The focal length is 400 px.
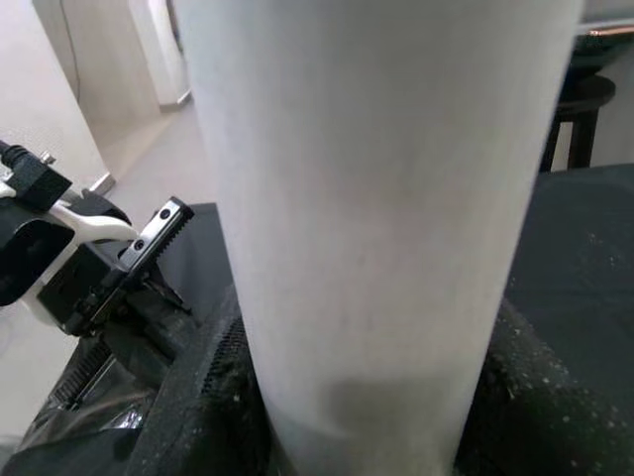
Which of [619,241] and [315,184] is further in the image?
[619,241]

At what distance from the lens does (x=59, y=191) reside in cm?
19.3

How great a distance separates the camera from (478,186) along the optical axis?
0.05 metres

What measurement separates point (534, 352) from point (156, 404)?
59 mm

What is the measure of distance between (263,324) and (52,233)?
17.2 centimetres

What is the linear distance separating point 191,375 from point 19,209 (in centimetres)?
16.6

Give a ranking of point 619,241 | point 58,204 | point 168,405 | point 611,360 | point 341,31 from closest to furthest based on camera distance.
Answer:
point 341,31
point 168,405
point 58,204
point 611,360
point 619,241

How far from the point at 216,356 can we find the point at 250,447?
1.5cm

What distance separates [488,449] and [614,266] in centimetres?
40.0

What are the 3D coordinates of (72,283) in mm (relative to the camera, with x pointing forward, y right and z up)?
(204, -123, -25)

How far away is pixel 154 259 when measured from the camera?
8.39 inches

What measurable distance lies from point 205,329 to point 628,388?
1.048 ft

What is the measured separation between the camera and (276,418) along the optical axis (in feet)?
0.20

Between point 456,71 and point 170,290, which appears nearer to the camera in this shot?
point 456,71

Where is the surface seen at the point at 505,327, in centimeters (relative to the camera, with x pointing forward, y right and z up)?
(6.7, 3.2, -1.6)

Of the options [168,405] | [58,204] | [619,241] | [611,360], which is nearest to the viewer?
[168,405]

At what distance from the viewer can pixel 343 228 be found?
0.158 ft

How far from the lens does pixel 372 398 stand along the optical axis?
54 mm

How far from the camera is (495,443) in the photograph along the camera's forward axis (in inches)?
2.38

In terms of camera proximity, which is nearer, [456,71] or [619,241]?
[456,71]

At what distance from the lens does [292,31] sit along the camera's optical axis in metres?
0.04

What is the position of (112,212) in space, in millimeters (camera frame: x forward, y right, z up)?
(246, -124, 13)

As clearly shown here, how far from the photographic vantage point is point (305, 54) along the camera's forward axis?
0.04m
